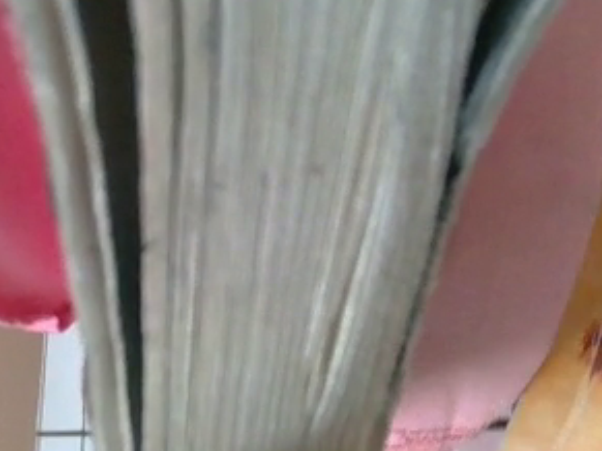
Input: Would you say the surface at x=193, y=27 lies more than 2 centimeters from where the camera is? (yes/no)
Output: yes
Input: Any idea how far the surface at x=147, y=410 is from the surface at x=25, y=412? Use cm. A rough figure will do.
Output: That's roughly 72 centimeters.
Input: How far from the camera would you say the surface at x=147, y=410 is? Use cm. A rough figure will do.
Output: Estimated at 6 centimeters.
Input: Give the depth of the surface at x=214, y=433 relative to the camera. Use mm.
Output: It's about 56 millimeters away.
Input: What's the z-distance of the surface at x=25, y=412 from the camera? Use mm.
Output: Close to 713 millimeters.
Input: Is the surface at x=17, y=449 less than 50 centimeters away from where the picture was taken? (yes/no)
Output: no
